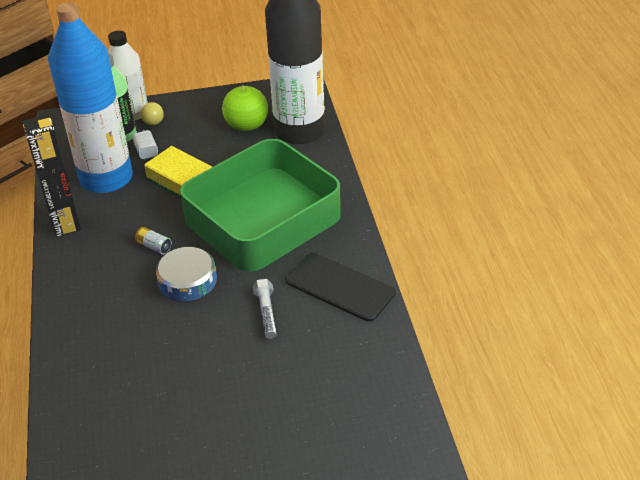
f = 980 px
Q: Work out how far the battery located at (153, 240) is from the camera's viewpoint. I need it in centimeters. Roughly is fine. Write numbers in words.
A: one hundred forty-six centimetres
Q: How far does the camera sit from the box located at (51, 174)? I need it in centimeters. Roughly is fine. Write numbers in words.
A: one hundred forty-three centimetres
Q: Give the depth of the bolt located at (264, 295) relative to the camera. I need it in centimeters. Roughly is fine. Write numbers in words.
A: one hundred thirty-seven centimetres
